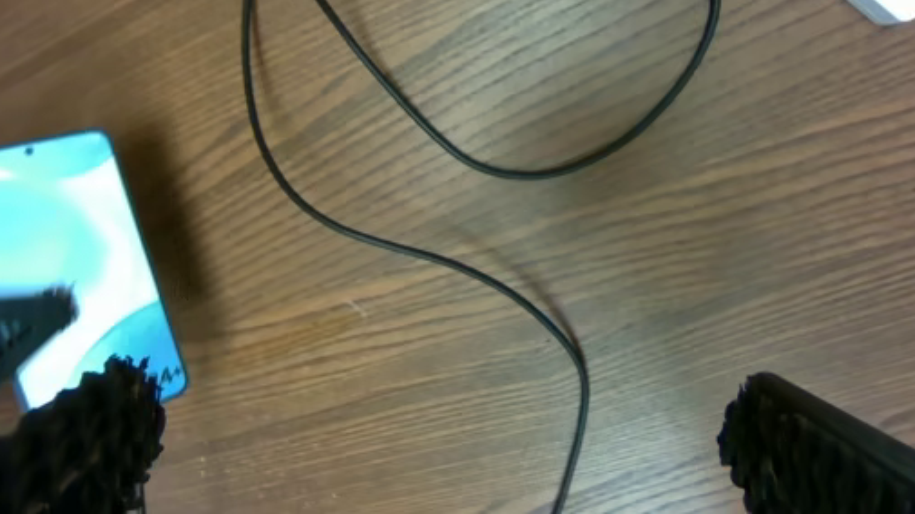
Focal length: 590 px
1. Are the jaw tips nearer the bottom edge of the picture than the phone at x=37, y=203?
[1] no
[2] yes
[2]
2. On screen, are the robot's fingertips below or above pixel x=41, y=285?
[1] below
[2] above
[1]
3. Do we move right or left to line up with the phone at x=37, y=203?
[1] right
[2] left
[2]
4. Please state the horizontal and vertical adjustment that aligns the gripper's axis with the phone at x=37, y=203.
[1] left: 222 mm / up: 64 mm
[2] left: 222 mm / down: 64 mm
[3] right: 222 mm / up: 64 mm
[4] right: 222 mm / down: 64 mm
[2]
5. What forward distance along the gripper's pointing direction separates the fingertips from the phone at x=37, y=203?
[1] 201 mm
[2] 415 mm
[1]
